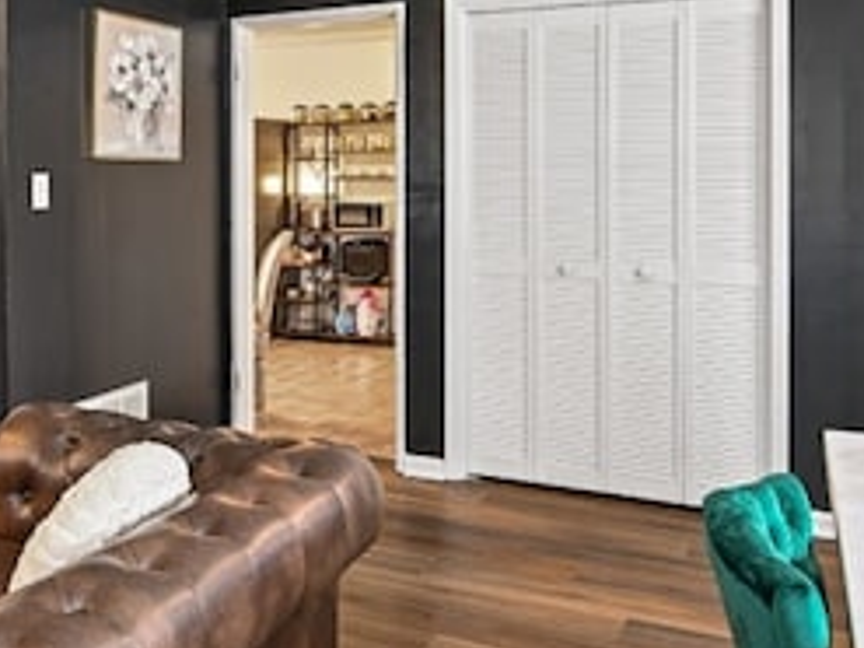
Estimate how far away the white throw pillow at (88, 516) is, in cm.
191.4
